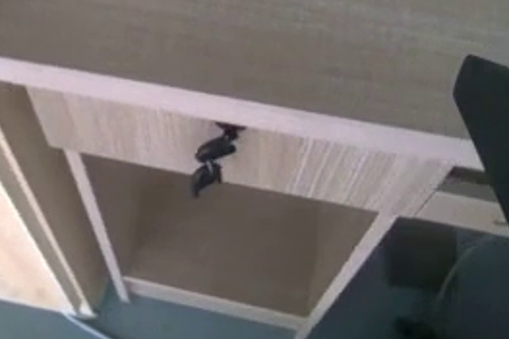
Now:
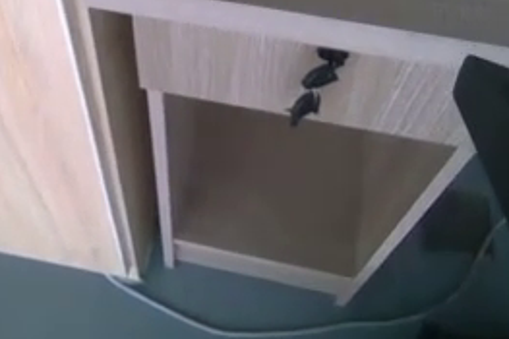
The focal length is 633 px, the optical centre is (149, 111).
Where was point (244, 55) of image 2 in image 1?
[144, 121]
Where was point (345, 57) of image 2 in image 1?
[240, 130]
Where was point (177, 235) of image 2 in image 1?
[127, 273]
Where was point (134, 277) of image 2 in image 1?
[88, 314]
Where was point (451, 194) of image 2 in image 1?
[417, 226]
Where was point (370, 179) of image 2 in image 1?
[325, 217]
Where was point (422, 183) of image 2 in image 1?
[359, 236]
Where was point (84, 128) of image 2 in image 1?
out of view
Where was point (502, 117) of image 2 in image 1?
on the gripper
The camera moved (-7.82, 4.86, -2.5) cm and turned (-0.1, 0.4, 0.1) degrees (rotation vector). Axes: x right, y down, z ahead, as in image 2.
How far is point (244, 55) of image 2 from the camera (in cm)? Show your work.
In image 1: (144, 121)
Lens distortion: small
With the camera's turn undone = (144, 121) rotated by (0.1, -0.4, -0.1) degrees = (140, 120)
Disparity in x = 140 - 244 = -104 px
Pixels from centre = 140 - 149 = -9 px
Depth = (focal length × move right - pixels from centre × move ahead) / disparity = (633 × (-7.82) - (-9) × (-2.5)) / (-104) = (-4950.06 - 22.5) / (-104) = -4972.56 / (-104) = 47.8 cm
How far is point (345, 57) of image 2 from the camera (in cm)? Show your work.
In image 1: (240, 130)
Lens distortion: small
With the camera's turn undone = (240, 130) rotated by (0.1, -0.4, -0.1) degrees = (236, 129)
Disparity in x = 236 - 345 = -109 px
Pixels from centre = 236 - 149 = 87 px
Depth = (focal length × move right - pixels from centre × move ahead) / disparity = (633 × (-7.82) - 87 × (-2.5)) / (-109) = (-4950.06 - (-217.5)) / (-109) = -4732.56 / (-109) = 43.4 cm
